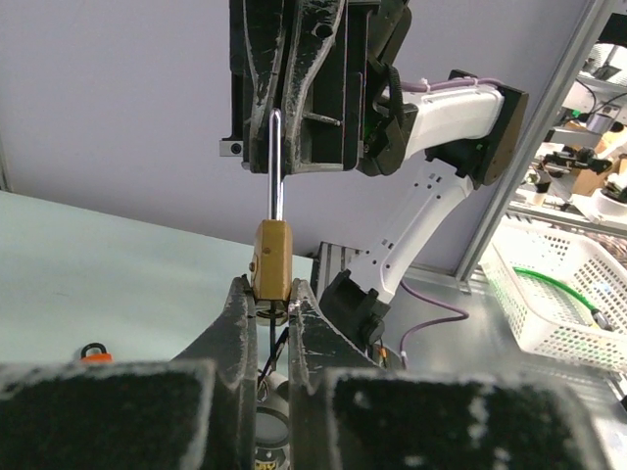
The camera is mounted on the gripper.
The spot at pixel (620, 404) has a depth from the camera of 699 mm.
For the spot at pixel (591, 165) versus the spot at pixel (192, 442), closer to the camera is the spot at pixel (192, 442).
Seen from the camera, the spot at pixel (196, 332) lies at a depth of 632 mm.
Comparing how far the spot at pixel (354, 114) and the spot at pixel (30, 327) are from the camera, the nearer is the spot at pixel (354, 114).
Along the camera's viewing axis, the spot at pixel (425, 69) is 713 mm out.
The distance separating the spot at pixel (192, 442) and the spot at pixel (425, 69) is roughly 766 mm.
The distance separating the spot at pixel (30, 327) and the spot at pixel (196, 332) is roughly 234 mm.
